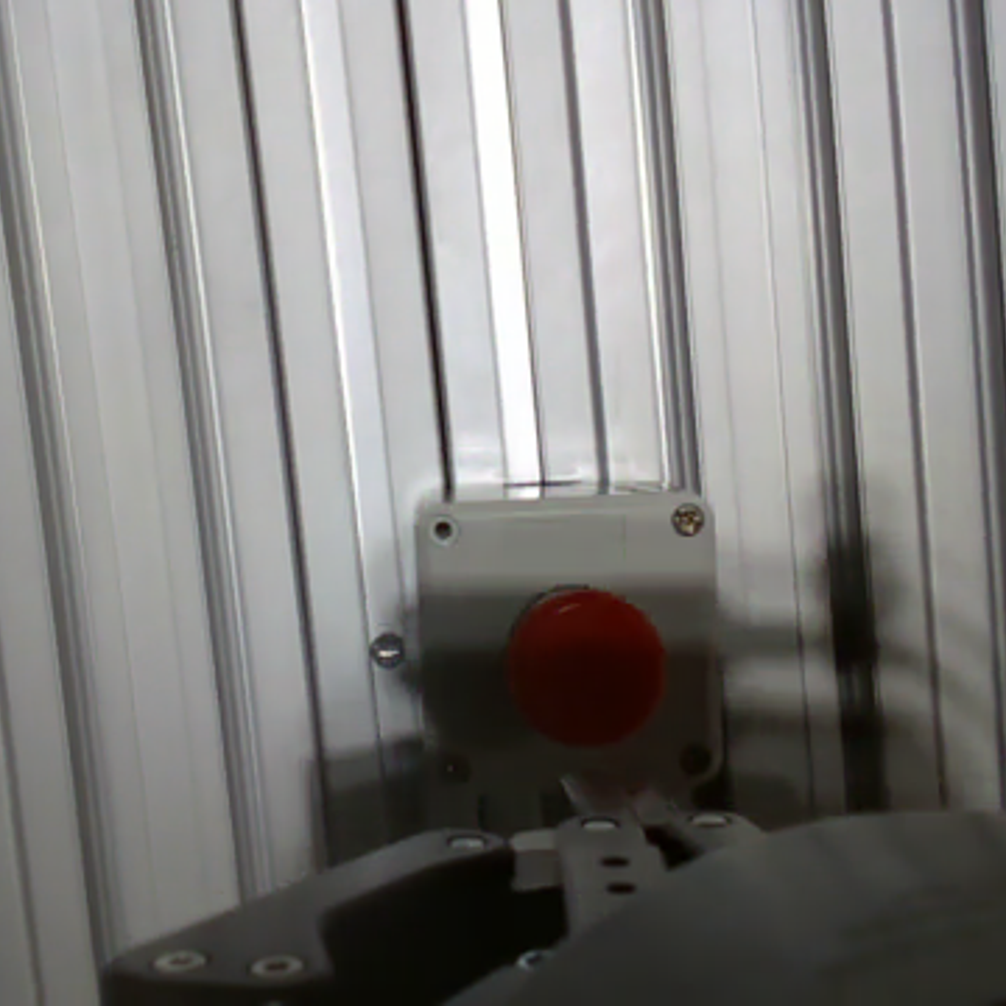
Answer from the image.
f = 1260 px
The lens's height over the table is 14 in.
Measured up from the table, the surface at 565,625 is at 4 in.
